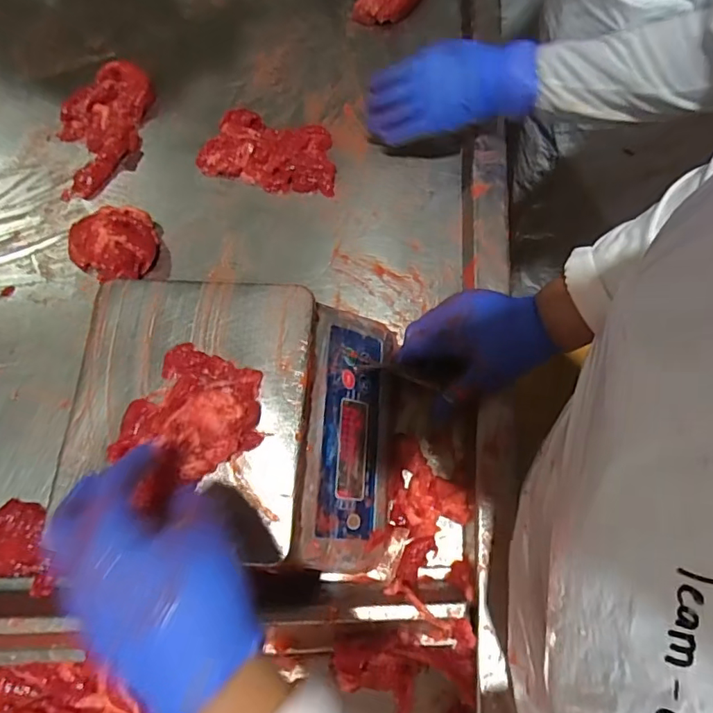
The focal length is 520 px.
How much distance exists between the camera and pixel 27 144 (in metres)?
0.676

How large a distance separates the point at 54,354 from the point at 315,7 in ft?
1.908

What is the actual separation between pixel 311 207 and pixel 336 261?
0.081 metres

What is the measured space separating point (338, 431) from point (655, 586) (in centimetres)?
29.2

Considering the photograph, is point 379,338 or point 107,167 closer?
point 379,338

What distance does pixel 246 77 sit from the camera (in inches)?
26.94

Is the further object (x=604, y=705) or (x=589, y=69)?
(x=589, y=69)

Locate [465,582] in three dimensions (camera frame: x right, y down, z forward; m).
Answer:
(0.096, 0.201, 0.460)

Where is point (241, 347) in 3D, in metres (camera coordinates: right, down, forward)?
(-0.095, -0.008, 0.427)

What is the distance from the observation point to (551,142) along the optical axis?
697mm

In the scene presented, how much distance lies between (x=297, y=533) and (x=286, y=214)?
37.2 cm

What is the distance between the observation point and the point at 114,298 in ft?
1.470

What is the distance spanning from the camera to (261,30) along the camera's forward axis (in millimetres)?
704

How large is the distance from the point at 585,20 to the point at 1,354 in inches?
28.64

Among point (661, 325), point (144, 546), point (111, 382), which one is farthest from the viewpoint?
point (111, 382)

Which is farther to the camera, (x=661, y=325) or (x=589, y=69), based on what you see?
(x=589, y=69)

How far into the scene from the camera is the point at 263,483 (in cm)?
39.2

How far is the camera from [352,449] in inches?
18.02

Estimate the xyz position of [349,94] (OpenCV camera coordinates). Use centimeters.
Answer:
(-0.8, -33.6, 66.6)

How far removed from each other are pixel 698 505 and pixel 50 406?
0.570 meters

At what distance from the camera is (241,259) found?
0.594m

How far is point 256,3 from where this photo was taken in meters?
0.716

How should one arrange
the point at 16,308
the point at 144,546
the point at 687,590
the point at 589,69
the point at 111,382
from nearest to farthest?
the point at 687,590 < the point at 144,546 < the point at 111,382 < the point at 589,69 < the point at 16,308
